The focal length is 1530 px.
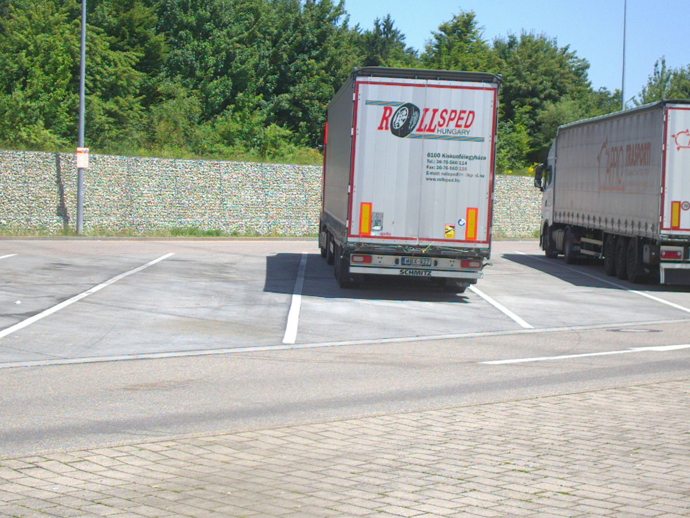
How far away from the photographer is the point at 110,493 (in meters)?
7.65

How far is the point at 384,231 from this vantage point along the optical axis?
2662 cm

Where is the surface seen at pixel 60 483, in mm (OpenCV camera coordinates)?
(-1484, 1163, 7981)

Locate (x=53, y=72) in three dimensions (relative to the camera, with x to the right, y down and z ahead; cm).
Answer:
(-959, -610, 5018)

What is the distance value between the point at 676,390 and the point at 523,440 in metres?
3.33

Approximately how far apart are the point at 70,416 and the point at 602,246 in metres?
32.5

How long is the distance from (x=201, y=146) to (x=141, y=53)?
4175mm

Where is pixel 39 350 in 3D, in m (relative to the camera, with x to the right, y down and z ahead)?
(-3.46, 1.02, 17.26)

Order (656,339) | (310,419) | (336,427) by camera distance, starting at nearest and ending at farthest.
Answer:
(336,427), (310,419), (656,339)

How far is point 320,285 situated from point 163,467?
2126 centimetres

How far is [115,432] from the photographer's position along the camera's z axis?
34.6 ft

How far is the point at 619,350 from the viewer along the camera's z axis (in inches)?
735

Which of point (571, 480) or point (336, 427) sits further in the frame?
point (336, 427)

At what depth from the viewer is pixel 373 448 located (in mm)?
9347

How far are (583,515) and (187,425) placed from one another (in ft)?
13.5

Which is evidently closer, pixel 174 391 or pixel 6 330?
pixel 174 391

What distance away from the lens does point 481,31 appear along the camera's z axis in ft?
230

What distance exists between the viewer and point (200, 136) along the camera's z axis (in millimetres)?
55484

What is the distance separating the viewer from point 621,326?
23.4 meters

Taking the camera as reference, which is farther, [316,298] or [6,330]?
[316,298]

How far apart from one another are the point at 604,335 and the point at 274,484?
1387 cm

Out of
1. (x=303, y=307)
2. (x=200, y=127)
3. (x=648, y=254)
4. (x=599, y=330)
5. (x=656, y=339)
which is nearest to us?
(x=656, y=339)

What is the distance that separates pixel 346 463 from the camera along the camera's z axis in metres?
8.80
